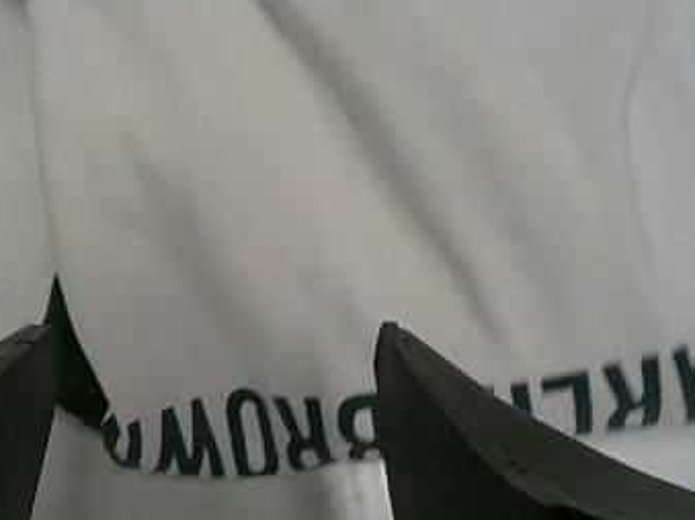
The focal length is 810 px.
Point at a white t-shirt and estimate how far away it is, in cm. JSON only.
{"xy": [359, 82], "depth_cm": 22.0}
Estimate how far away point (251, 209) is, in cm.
21.9
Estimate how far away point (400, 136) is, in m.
0.217
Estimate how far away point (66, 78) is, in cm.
22.5
